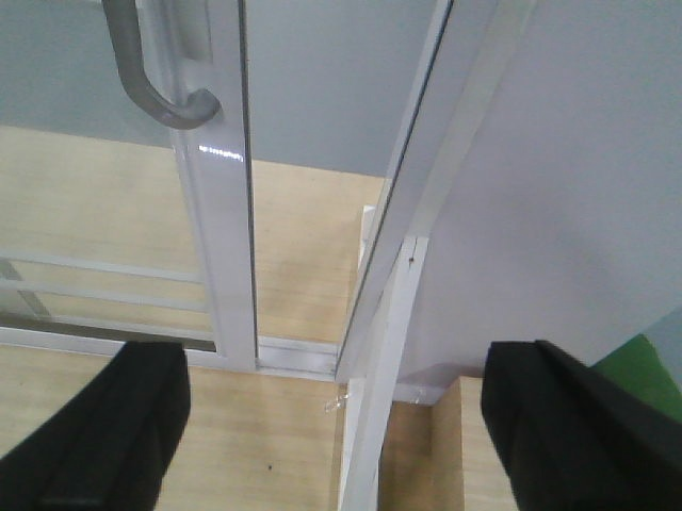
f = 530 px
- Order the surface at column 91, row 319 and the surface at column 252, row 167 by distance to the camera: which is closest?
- The surface at column 252, row 167
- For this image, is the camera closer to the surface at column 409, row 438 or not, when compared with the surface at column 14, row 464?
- No
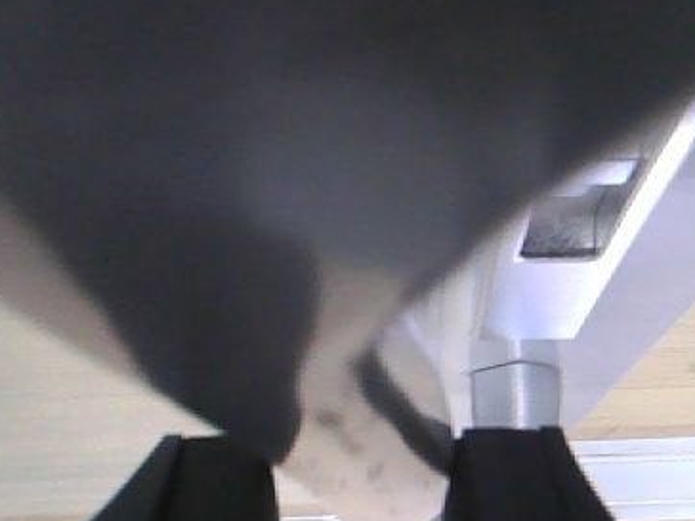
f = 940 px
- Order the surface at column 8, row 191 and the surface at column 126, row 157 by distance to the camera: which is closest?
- The surface at column 126, row 157
